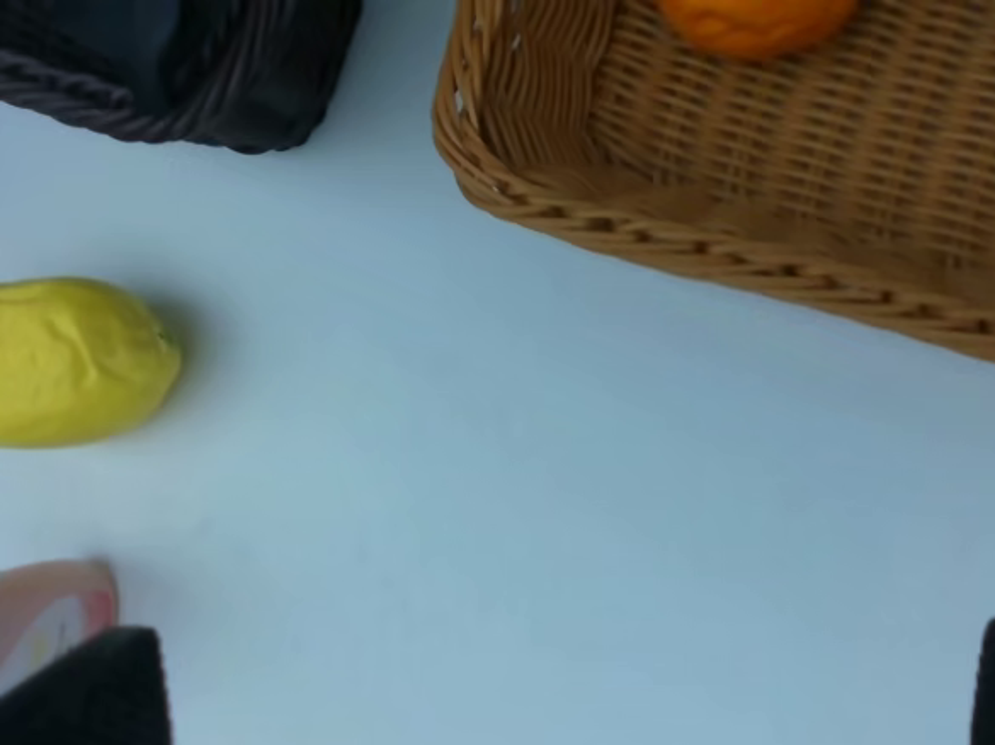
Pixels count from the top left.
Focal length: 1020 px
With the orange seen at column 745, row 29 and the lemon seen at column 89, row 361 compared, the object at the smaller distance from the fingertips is the orange.
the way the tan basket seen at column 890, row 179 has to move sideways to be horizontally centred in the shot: left.
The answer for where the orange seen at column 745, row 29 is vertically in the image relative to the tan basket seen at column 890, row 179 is up.
